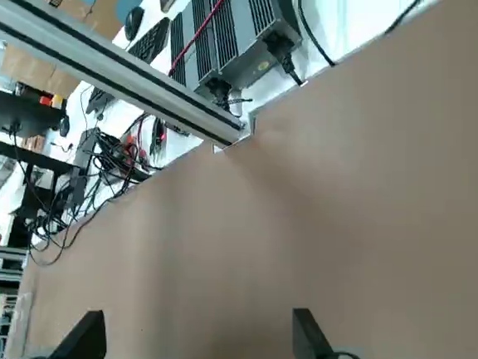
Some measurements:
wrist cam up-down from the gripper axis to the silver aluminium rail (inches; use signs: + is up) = 6.6
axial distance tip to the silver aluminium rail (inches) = 7.9
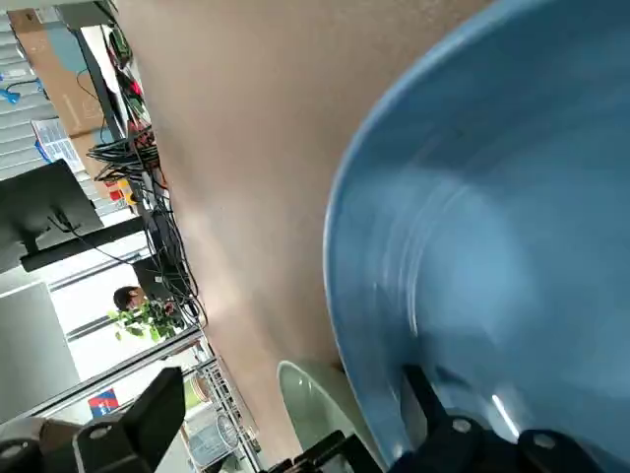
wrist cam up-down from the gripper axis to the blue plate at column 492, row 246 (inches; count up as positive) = 2.3
